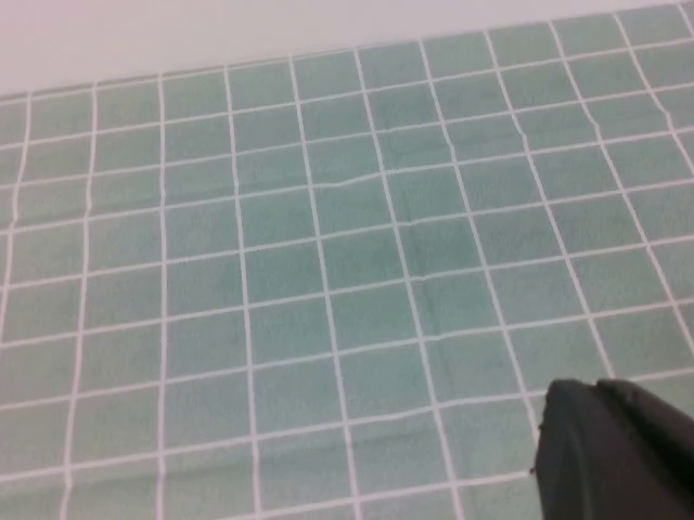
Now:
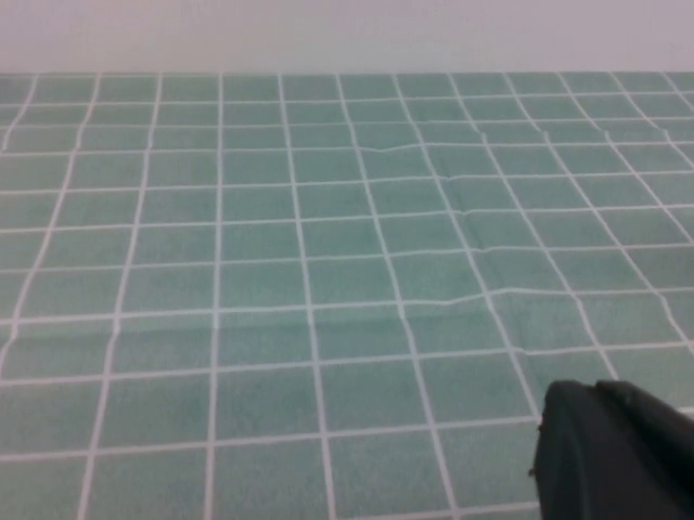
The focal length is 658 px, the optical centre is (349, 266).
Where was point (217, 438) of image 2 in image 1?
out of view
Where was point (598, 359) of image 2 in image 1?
hidden
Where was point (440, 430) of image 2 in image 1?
out of view
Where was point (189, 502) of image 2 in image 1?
out of view
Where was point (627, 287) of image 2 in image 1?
hidden
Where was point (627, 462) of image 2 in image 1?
on the gripper
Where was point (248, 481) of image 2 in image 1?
out of view
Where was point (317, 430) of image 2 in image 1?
out of view
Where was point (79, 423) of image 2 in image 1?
out of view
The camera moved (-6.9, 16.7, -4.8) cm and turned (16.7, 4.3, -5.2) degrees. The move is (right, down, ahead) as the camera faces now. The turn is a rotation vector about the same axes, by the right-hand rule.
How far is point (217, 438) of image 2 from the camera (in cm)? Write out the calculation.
In image 1: out of view, so can't triangulate
Depth ≈ 30.0 cm
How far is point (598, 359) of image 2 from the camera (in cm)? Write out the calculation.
In image 1: hidden, so can't triangulate
Depth ≈ 34.5 cm
